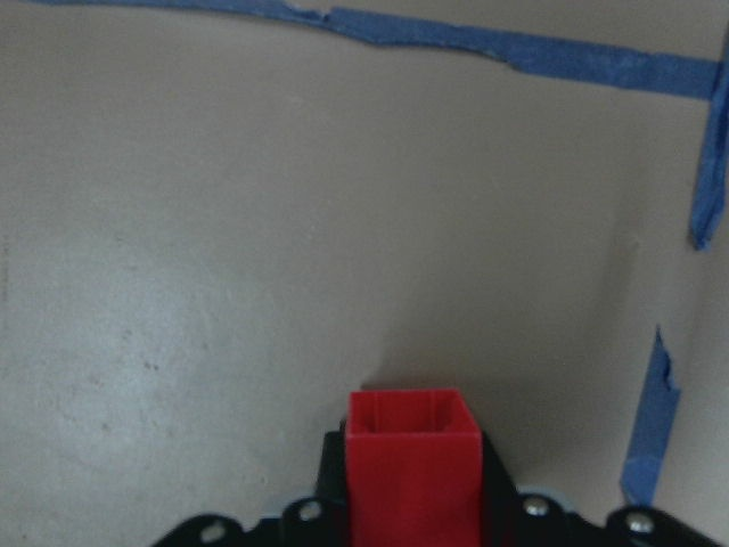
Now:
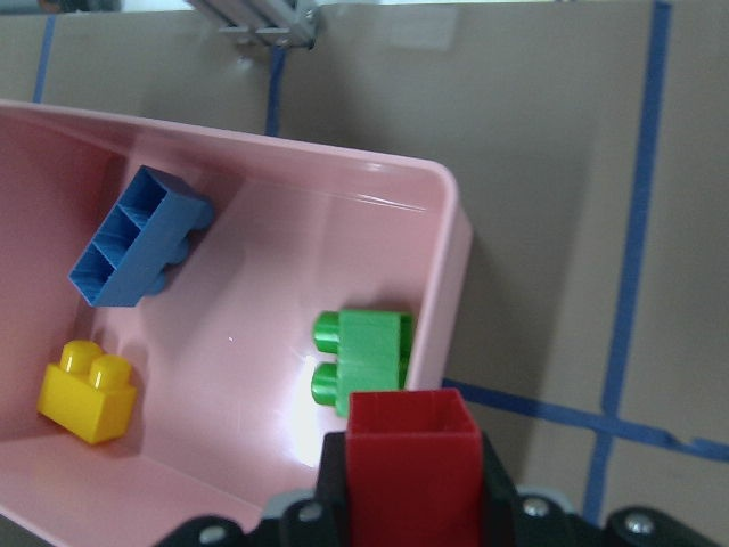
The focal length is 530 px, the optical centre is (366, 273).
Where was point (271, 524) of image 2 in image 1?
on the gripper
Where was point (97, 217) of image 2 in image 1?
out of view
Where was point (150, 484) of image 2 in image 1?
out of view
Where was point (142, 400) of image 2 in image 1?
out of view
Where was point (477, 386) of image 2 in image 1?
out of view
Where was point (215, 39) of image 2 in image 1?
out of view
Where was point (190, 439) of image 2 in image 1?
out of view
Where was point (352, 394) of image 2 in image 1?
moved
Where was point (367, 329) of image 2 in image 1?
out of view
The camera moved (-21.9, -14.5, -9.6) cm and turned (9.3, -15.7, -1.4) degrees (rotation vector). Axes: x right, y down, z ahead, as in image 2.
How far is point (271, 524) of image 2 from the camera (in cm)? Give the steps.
In image 1: it moves with the camera, so can't triangulate
Depth by eye: about 11.3 cm
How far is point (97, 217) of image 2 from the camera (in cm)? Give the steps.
In image 1: out of view, so can't triangulate
Depth by eye: about 43.2 cm
